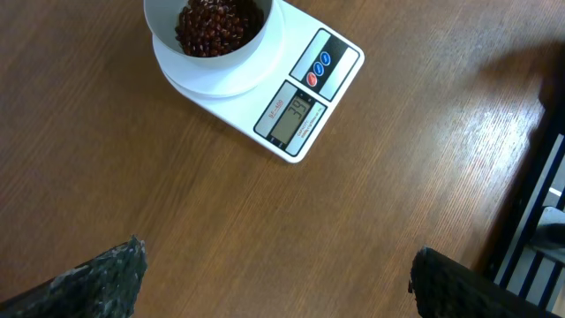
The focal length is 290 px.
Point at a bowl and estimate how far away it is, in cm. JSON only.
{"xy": [155, 18], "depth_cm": 26.9}
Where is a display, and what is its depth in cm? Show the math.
Location: (298, 107)
Endpoints: (278, 140), (303, 100)
Apparent size = sqrt((303 - 278)^2 + (140 - 100)^2) = 47 px
Physical size: about 5.2 cm
Distance from the camera = focal length * physical size / apparent size = 290 * 5.2 / 47 = 32.1 cm
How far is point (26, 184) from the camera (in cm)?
32.9
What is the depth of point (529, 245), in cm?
28.8
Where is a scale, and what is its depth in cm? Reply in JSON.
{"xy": [274, 95], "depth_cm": 31.3}
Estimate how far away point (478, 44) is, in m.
0.340
